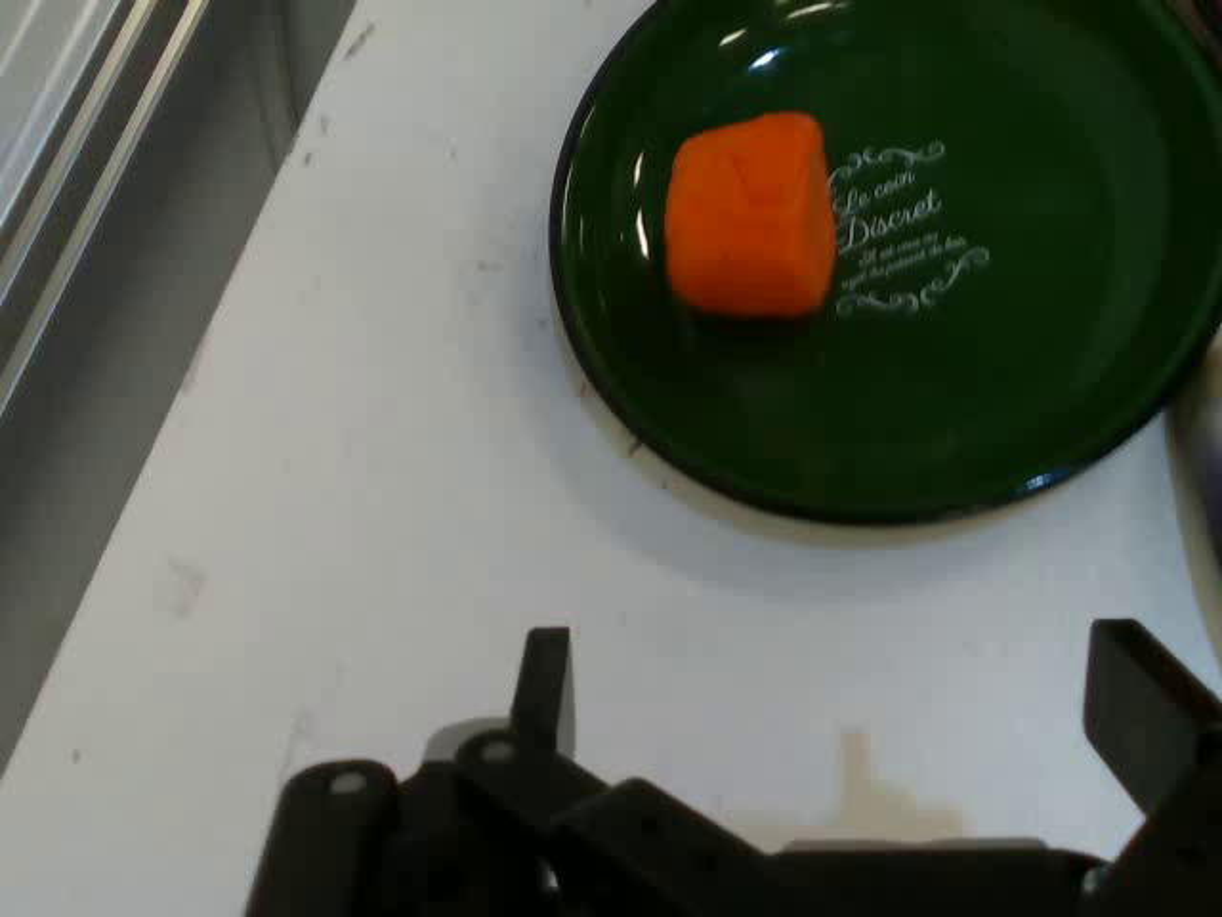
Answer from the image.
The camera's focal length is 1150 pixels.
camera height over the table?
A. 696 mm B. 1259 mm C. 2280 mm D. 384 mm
D.
